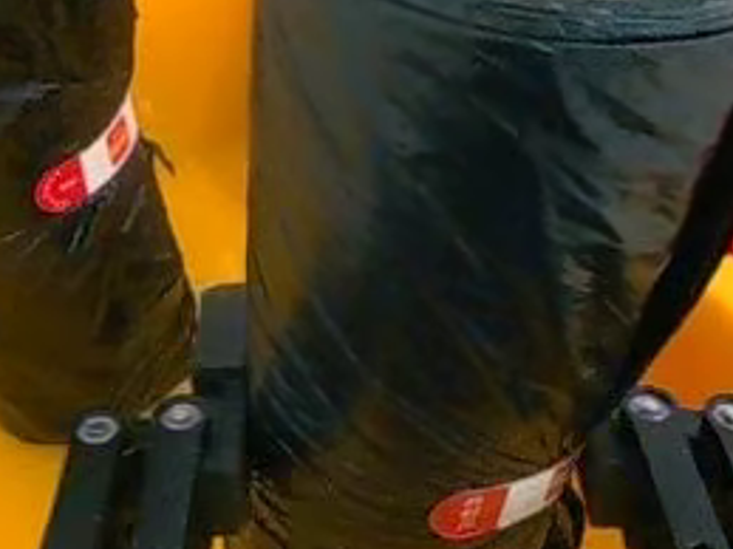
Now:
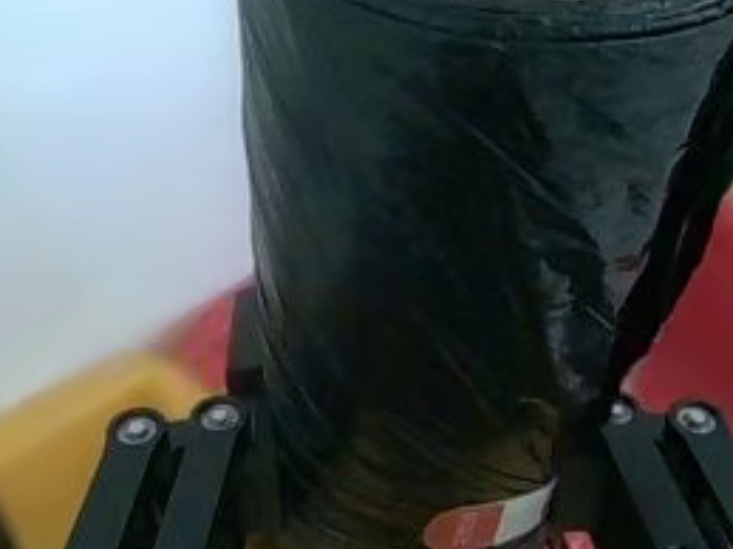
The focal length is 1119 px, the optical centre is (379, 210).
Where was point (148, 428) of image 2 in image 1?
on the gripper
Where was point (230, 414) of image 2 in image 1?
on the gripper
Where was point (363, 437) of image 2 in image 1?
on the gripper
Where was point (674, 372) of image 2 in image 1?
out of view
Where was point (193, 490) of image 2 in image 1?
on the gripper
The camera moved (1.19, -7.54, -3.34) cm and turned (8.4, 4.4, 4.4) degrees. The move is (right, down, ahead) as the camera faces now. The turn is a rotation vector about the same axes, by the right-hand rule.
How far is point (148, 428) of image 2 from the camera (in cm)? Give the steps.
Match in image 1: it moves with the camera, so can't triangulate
Depth by eye ≈ 15.1 cm
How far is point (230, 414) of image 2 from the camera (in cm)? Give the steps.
Match in image 1: it moves with the camera, so can't triangulate
Depth by eye ≈ 15.5 cm
